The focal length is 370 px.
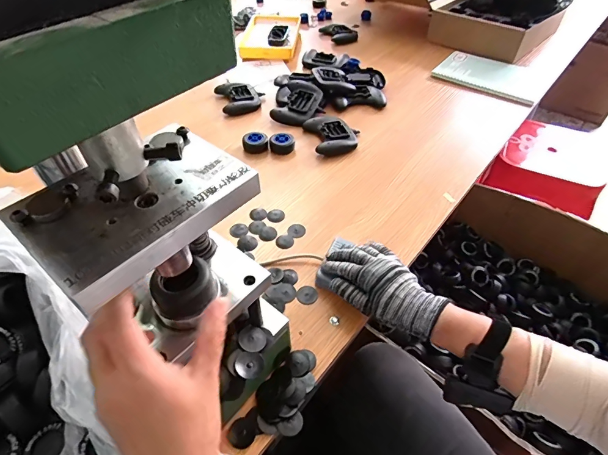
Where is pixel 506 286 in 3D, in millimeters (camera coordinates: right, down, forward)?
(518, 151, 954)

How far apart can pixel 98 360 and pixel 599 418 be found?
455mm

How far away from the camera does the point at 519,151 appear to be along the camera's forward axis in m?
1.376

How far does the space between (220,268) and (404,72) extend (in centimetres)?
101.9

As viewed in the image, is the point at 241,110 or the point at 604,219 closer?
the point at 241,110

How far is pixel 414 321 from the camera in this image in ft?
1.474

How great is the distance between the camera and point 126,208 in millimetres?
242

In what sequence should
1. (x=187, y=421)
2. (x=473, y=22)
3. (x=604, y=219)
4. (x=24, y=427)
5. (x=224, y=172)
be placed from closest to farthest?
(x=187, y=421), (x=224, y=172), (x=24, y=427), (x=473, y=22), (x=604, y=219)

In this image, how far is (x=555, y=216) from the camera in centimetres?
100.7

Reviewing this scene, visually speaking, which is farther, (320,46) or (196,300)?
(320,46)

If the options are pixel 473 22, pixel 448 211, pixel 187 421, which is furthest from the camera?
pixel 473 22

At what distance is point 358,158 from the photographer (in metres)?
0.802

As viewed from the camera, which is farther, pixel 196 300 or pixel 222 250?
pixel 222 250

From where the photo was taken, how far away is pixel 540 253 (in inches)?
42.81

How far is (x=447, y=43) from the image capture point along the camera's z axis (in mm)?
1261

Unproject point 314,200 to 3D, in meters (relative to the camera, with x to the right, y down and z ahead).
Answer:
(0.019, -0.050, 0.692)

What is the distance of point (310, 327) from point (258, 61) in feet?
2.889

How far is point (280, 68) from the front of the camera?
109.6cm

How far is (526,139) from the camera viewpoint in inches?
54.74

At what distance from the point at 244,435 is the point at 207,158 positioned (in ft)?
1.007

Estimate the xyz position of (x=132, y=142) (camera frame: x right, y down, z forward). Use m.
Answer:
(-0.106, -0.053, 0.231)

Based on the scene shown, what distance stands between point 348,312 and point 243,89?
2.182 ft

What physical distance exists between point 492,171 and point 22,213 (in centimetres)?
138.2
